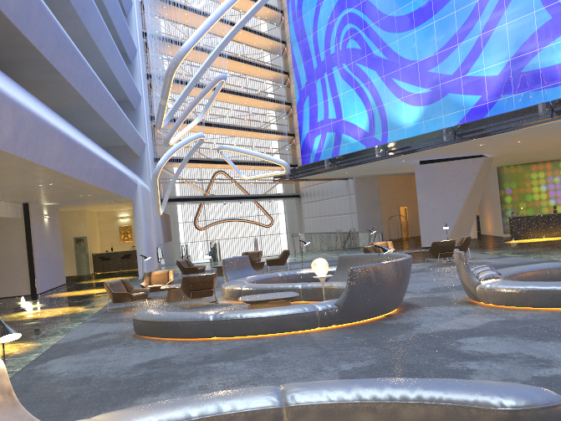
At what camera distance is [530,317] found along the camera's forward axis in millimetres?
11760

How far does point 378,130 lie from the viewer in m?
35.2

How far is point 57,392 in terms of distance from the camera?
8993 mm

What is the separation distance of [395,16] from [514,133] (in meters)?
8.99

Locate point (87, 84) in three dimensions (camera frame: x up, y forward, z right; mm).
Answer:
(3663, 21300, -5605)

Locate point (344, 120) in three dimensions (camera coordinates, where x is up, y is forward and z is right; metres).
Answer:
(4.56, 38.15, 3.27)

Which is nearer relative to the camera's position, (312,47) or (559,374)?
(559,374)

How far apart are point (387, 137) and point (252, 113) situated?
2344cm

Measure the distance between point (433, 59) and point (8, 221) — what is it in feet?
59.2

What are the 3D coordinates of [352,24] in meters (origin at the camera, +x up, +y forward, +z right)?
(9.09, 36.70, 3.51)

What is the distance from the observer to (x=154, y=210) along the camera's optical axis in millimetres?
41333

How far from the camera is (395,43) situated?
33.3 m

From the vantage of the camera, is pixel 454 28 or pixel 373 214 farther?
pixel 373 214

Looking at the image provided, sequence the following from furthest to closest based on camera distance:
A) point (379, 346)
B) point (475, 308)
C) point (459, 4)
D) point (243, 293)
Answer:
point (459, 4)
point (243, 293)
point (475, 308)
point (379, 346)

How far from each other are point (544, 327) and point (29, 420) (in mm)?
7643

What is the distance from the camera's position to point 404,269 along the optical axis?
13.4m

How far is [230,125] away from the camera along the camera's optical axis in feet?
175

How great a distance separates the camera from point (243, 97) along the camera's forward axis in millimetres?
55944

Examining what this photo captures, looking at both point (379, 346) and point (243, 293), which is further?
point (243, 293)

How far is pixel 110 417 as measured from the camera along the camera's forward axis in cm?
584

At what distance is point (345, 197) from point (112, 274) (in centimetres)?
1870

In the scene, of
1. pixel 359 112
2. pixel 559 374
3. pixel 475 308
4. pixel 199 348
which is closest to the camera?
pixel 559 374

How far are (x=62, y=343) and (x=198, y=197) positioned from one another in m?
35.8
